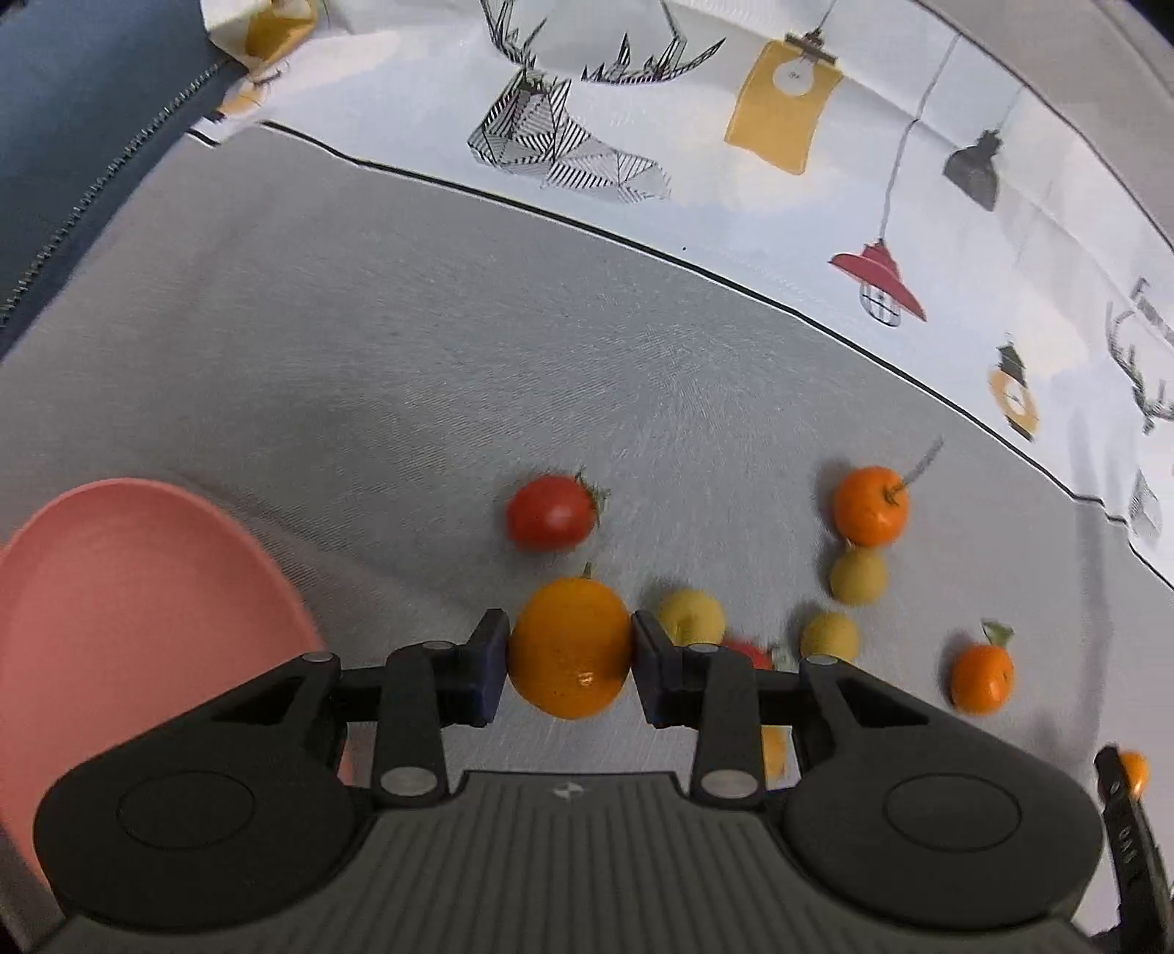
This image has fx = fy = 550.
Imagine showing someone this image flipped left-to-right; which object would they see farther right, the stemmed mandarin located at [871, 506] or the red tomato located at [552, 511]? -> The red tomato
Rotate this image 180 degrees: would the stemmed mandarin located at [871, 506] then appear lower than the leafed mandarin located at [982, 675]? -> Yes
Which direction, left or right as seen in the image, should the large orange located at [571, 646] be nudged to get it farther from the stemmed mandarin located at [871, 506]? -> Left
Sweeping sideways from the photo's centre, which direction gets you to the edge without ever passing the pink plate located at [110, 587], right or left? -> Right
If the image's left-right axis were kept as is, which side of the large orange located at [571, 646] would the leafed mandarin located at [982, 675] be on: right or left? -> Right
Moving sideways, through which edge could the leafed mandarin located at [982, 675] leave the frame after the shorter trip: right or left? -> Right
